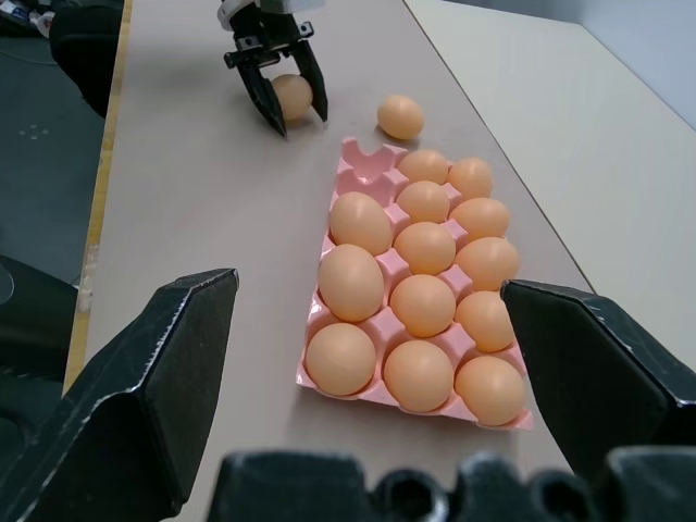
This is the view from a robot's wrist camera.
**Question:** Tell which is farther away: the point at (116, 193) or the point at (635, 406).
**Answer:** the point at (116, 193)

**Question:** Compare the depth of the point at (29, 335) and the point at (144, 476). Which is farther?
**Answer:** the point at (29, 335)

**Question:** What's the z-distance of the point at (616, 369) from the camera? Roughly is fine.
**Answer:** 7 centimetres

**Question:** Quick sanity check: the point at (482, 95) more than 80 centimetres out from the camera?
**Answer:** no

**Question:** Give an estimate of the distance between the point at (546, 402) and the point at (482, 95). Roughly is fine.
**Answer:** 52 centimetres

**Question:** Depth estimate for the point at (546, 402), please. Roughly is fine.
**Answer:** 8 centimetres

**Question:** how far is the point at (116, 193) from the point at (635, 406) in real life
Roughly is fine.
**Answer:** 33 centimetres

